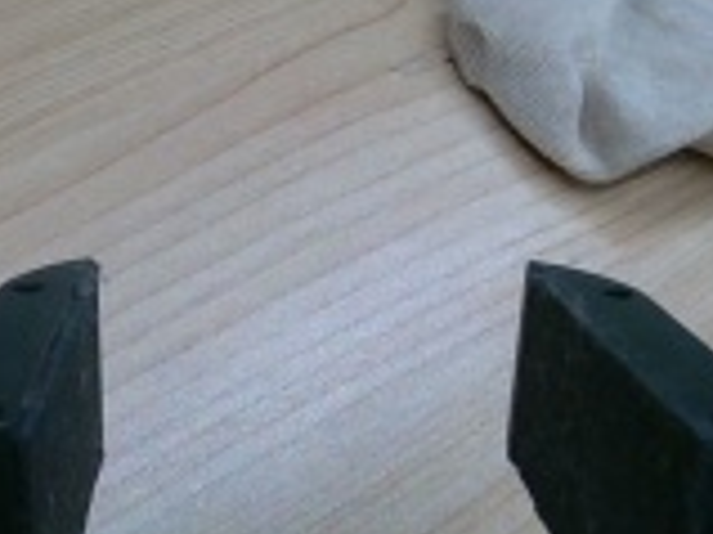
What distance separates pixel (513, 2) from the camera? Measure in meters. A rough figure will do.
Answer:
0.21 m
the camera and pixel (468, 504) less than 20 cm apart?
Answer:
Yes
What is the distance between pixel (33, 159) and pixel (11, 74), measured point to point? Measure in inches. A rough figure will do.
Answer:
1 in
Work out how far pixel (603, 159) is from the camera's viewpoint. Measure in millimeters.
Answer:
201 mm
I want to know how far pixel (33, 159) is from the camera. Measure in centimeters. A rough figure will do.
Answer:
19 cm
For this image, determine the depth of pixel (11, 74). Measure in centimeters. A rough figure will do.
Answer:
20 cm
